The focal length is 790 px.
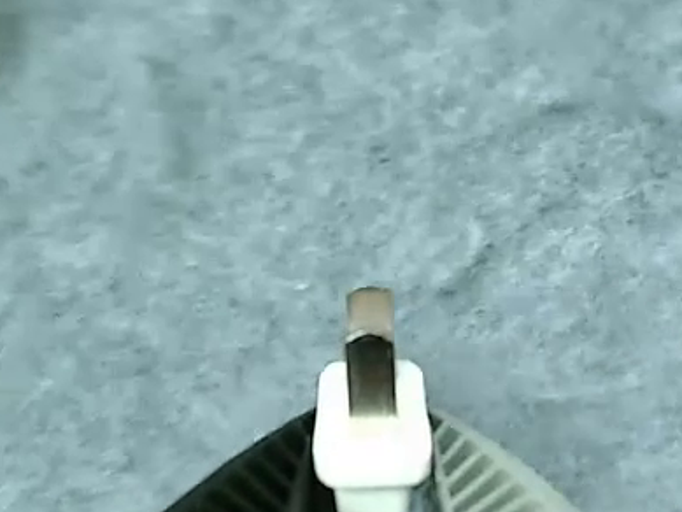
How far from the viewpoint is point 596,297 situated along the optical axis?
0.124 metres

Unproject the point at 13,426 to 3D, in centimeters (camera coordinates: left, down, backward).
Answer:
(5.9, 3.1, -14.5)

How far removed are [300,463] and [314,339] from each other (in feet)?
0.080

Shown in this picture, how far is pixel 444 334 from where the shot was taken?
0.129 metres

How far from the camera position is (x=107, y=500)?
149 mm

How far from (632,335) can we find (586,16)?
0.167ft

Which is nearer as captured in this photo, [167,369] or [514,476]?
[514,476]

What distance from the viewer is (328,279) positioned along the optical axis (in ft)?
0.418

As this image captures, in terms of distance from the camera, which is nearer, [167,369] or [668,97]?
[668,97]

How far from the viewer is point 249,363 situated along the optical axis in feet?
0.443

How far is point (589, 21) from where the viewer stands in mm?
109

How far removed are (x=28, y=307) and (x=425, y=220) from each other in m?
0.067

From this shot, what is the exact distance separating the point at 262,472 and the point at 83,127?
0.057m

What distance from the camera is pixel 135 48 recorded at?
0.381 feet

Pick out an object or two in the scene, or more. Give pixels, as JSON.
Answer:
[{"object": "plug", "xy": [372, 404]}]

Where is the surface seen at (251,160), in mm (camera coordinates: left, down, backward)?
(13, -14, -121)

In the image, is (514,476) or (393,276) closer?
(514,476)

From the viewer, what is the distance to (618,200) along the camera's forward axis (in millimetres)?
118
